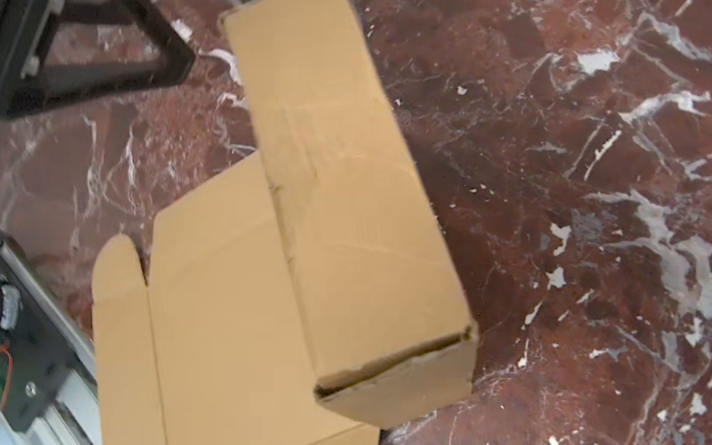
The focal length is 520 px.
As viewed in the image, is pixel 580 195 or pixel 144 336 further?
pixel 144 336

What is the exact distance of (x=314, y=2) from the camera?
208 millimetres

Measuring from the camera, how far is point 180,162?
41.9 cm

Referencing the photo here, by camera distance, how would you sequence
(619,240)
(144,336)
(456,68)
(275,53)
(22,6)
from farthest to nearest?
(144,336) > (456,68) > (619,240) > (275,53) > (22,6)

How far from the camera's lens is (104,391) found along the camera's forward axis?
0.375m

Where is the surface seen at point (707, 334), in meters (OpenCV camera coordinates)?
(0.168, 0.051, 0.260)

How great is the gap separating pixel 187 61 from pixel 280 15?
4.4 centimetres

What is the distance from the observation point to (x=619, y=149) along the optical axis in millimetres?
300

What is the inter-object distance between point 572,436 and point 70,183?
0.433 meters

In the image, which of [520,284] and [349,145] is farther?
[520,284]

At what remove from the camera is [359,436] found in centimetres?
29.2

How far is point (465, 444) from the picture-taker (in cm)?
28.3

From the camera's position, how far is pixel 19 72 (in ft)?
0.527

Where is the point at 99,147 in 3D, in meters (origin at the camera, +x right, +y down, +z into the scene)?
(-0.229, -0.062, 0.460)

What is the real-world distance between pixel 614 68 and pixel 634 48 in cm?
1.5

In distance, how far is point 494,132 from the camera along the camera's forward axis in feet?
1.081

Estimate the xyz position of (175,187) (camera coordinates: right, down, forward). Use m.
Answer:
(-0.145, -0.025, 0.414)

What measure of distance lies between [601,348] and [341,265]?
0.174 metres

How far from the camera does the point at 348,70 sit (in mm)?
195

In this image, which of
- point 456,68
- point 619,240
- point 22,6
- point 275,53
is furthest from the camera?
point 456,68

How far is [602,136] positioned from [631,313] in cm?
9.4

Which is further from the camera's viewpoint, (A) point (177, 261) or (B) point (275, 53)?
(A) point (177, 261)

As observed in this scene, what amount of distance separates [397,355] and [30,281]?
0.411 meters
